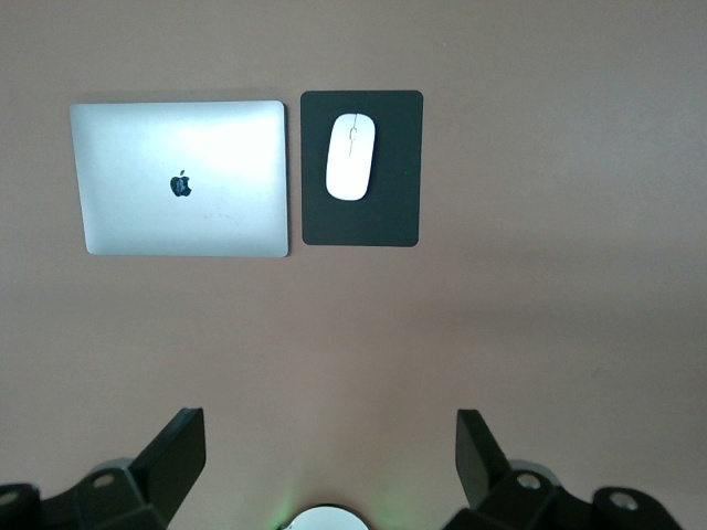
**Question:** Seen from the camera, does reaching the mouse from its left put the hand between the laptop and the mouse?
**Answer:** yes

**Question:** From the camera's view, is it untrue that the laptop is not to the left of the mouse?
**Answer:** yes

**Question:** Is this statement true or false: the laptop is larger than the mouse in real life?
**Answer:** true

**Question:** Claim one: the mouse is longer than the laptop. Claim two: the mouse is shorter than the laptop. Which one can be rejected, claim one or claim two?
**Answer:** claim one

